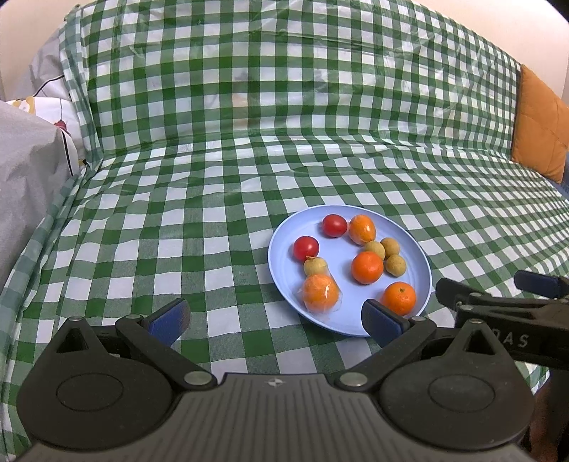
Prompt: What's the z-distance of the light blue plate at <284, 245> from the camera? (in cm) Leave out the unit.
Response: 32.9

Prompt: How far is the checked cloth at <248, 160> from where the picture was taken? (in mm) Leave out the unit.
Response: 496

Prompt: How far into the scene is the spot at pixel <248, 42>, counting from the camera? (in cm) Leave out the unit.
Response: 44.1

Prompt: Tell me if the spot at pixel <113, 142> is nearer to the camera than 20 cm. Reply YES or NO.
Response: NO

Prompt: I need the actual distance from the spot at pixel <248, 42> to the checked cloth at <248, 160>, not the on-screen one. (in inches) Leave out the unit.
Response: 10.4

